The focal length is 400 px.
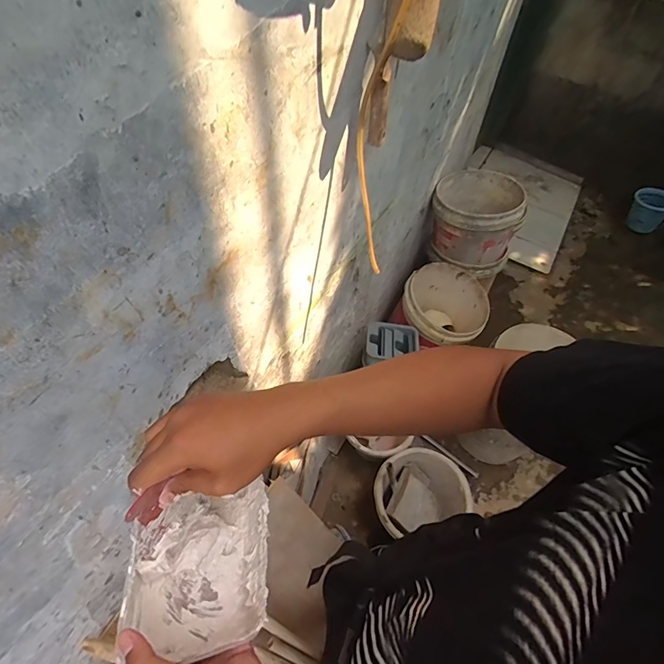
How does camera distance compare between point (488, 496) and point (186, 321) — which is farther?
point (488, 496)

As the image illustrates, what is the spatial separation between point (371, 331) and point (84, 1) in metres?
1.244

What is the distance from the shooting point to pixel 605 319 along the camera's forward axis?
2163 mm

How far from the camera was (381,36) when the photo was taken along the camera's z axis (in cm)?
61.0

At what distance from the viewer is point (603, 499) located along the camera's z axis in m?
0.264

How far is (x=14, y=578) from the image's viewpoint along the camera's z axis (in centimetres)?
45.5

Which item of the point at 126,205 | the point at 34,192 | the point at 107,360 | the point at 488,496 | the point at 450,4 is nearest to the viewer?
the point at 34,192

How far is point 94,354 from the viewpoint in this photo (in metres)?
0.412

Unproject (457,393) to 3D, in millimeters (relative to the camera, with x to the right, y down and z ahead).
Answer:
(112, 55, 361)

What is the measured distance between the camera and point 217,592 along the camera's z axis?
369mm

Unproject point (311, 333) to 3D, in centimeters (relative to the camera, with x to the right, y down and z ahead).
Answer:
(-5.2, 0.4, 101.6)

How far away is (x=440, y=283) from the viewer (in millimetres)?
1658

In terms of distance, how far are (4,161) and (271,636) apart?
102.1 cm

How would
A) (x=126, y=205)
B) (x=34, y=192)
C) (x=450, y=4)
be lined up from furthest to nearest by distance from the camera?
1. (x=450, y=4)
2. (x=126, y=205)
3. (x=34, y=192)

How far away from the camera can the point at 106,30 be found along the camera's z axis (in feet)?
0.940

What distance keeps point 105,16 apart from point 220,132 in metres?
0.153

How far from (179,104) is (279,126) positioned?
0.573 feet

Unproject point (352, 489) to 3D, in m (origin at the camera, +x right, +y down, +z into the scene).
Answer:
(0.073, 0.567, 1.457)

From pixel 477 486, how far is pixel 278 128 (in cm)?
144.6

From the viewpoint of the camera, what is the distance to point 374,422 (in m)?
0.358

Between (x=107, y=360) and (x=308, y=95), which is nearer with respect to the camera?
(x=107, y=360)

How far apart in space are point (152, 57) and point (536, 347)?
1338 millimetres

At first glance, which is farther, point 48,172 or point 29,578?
point 29,578
